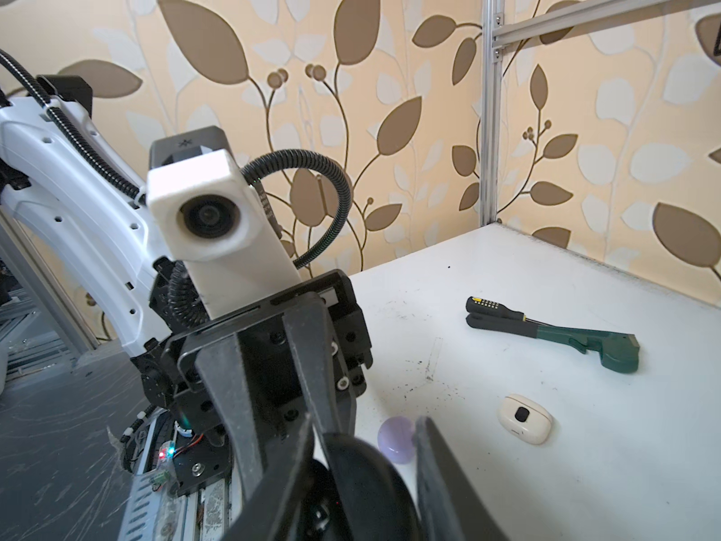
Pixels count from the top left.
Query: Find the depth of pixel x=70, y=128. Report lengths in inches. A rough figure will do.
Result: 10
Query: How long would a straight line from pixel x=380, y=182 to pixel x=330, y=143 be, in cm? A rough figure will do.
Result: 15
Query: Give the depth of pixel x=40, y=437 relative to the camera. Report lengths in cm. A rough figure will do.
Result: 47
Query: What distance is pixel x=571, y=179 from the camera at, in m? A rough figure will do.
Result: 0.64
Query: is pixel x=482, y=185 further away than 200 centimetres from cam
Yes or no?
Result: No.
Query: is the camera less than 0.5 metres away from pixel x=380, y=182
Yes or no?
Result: No.
